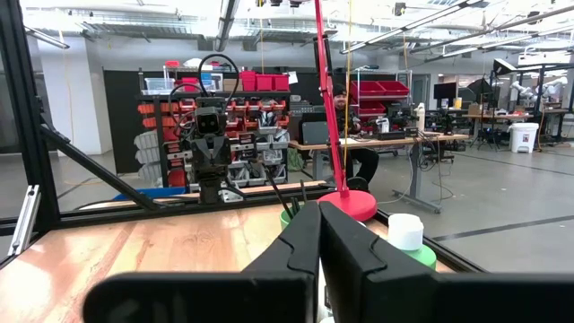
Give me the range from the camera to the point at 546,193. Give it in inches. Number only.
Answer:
121.0
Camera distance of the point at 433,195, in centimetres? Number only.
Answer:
315.0
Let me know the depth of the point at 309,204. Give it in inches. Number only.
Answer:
4.0
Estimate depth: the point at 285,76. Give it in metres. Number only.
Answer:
2.197
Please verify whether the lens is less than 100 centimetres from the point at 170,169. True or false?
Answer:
false
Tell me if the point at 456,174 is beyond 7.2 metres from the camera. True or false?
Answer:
false
